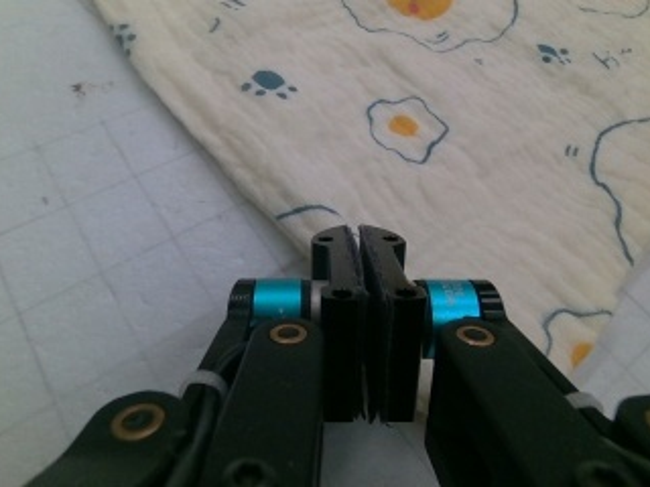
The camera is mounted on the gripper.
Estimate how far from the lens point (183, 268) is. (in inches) 4.5 inches
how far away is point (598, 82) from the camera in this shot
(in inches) 7.1 inches
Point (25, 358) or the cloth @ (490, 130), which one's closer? point (25, 358)
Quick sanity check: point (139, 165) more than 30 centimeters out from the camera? no
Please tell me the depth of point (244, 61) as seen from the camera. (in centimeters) 15.7 centimeters
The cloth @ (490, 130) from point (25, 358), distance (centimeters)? 15.5 centimeters
